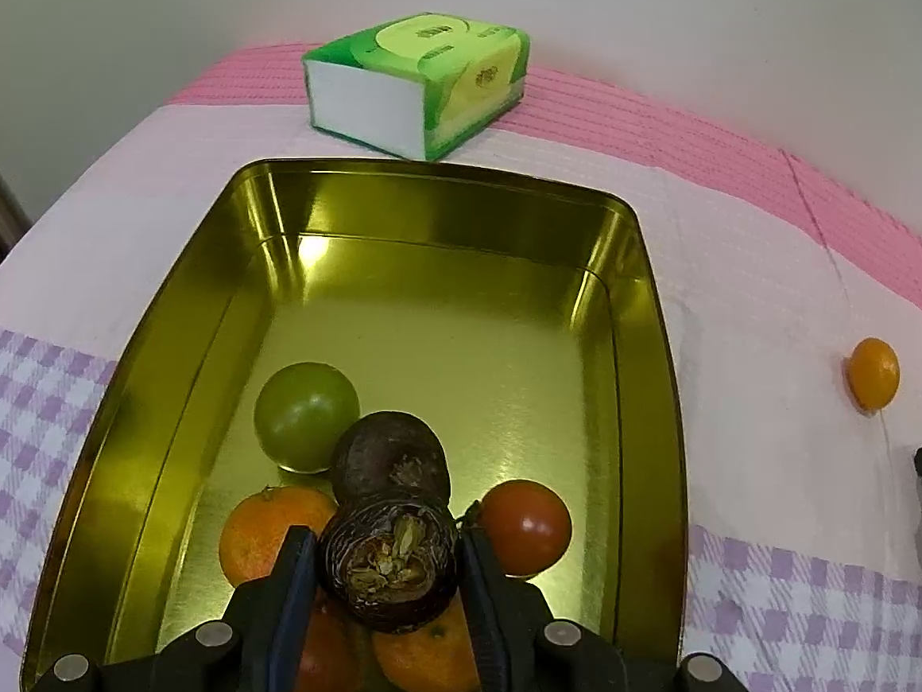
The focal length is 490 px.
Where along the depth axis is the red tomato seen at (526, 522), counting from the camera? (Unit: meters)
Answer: about 0.139 meters
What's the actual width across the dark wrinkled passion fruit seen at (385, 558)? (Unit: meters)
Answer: about 0.031 meters
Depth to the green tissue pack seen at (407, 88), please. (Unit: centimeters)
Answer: about 22.9 centimeters
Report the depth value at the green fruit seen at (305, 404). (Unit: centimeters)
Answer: about 15.5 centimeters
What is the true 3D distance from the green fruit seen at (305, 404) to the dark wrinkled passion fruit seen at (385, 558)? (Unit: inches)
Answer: about 2.6 inches
